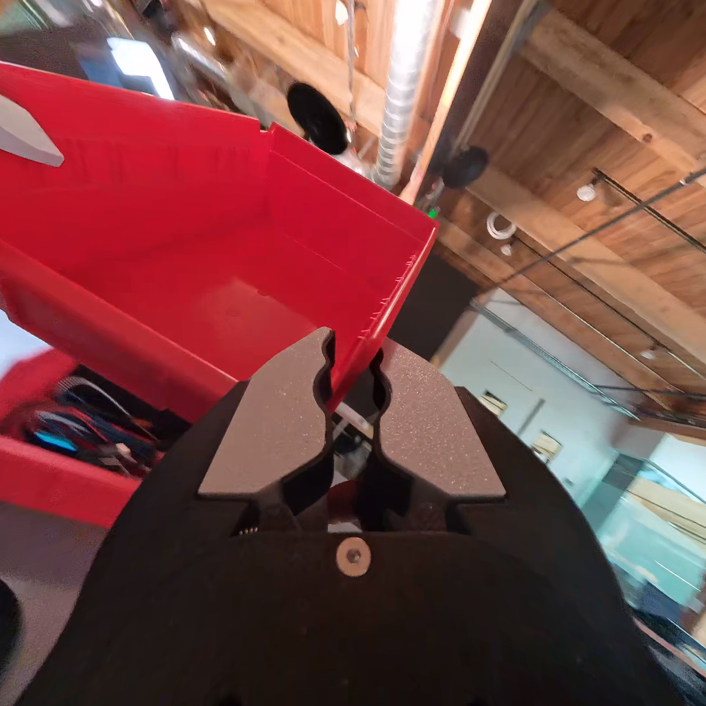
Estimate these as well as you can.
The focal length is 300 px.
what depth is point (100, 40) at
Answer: 0.83 metres.
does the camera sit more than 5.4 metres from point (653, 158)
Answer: Nope.
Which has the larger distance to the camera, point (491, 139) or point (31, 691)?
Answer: Point (491, 139).
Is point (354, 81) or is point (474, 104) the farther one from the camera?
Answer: Point (354, 81).
